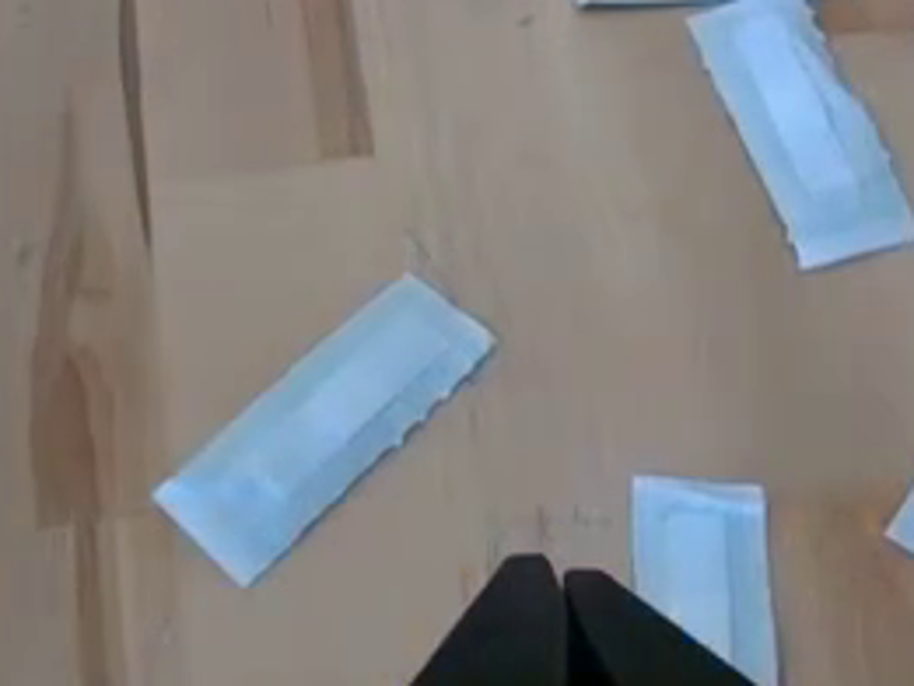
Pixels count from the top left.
If the image is turned a quarter turn counterclockwise, does the small white packet at (274, 470) end up lower or higher than the narrow pale strip packet at (695, 523)? lower
To slide the small white packet at (274, 470) toward the centre of the photo, which side of it should I push, right or left? left
Gust hitting the narrow pale strip packet at (695, 523) on its centre-facing side: would it move right or left in the photo? right
